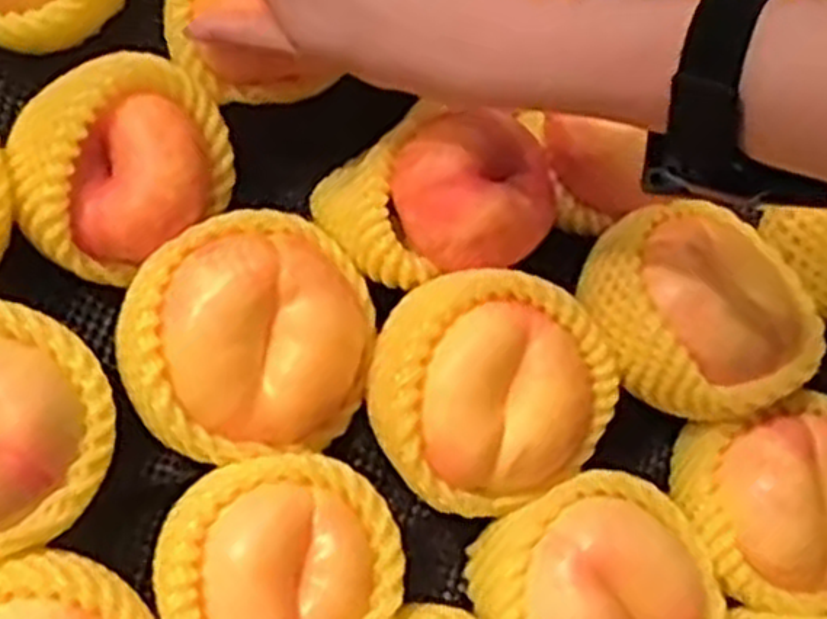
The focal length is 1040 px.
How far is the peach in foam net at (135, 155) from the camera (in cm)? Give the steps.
Opposite edges: (25, 236), (206, 93)
Physical span ~ 10.3 cm
Span in pixels = sqrt((206 - 25)**2 + (236 - 93)**2) = 231 px
Distance = focal length * physical span / span in pixels = 1040 * 10.3 / 231 = 46.4 cm
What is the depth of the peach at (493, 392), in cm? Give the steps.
Opposite edges: (366, 392), (619, 392)
Physical span ~ 11.2 cm
Span in pixels = 619 - 366 = 253 px
Distance = focal length * physical span / span in pixels = 1040 * 11.2 / 253 = 46.0 cm
